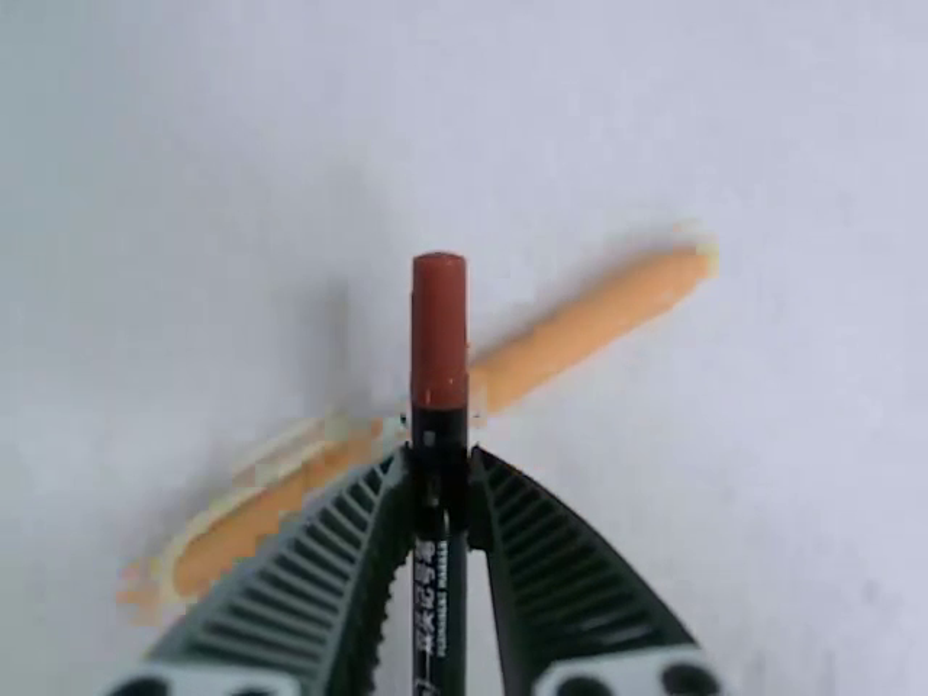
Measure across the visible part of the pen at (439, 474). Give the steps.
Actual size ≈ 1.0 cm
Endpoints: (411, 474), (467, 474)
Size in the image = 467 - 411 = 56 px
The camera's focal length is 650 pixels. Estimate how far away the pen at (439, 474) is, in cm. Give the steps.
Depth = focal length · actual size / size in the image = 650 · 1.0 / 56 = 11.6 cm
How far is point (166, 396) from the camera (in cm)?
14.7
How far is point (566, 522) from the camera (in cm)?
10.6
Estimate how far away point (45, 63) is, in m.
0.132
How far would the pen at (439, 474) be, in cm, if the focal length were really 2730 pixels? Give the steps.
Depth = focal length · actual size / size in the image = 2730 · 1.0 / 56 = 48.8 cm
